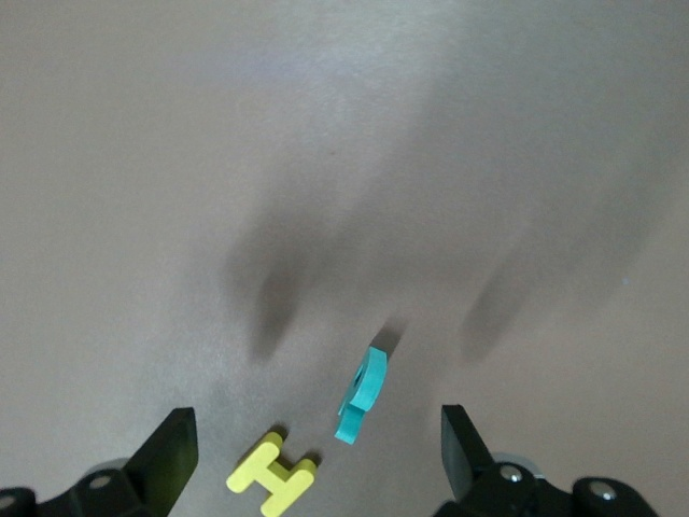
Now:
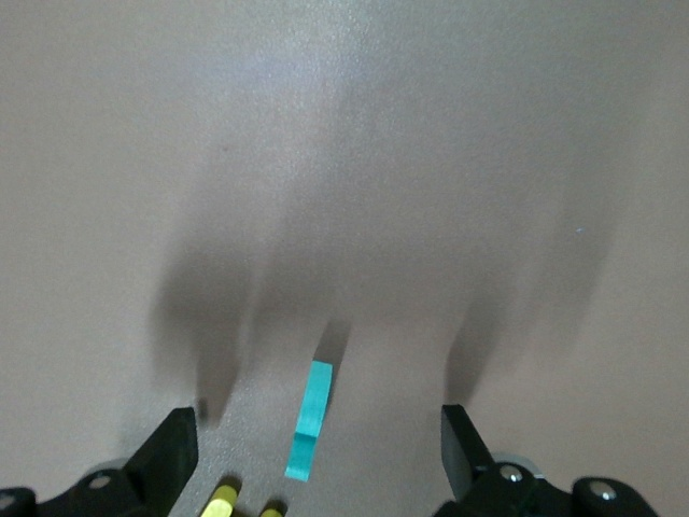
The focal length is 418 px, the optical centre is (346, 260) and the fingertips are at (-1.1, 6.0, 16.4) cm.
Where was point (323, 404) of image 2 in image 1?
[378, 385]
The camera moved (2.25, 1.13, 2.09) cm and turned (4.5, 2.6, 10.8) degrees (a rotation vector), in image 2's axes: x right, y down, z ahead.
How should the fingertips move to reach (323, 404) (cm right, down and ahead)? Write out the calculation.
In image 1: (378, 385)
Lens distortion: small
With the camera's turn undone = (378, 385) rotated by (-4.5, -2.6, -10.8) degrees = (386, 414)
Disparity in x = 386 - 323 = 63 px
Pixels from centre = 386 - 346 = 40 px
Depth = (focal length * move right - pixels from centre * move ahead) / disparity = (418 * 2.25 - 40 * 2.09) / 63 = (940.5 - 83.6) / 63 = 856.9 / 63 = 13.6 cm
Right of the camera = (x - centre x) * depth / focal length = (323 - 346) * 13.6 / 418 = -0.7 cm
Down from the camera = (y - centre y) * depth / focal length = (404 - 260) * 13.6 / 418 = 4.7 cm
Offset = (right, down, depth) - fingertips = (-0.7, 4.7, 13.6) - (-1.1, 6.0, 16.4) = (0.4, -1.3, -2.8) cm
Between the fingers? maybe
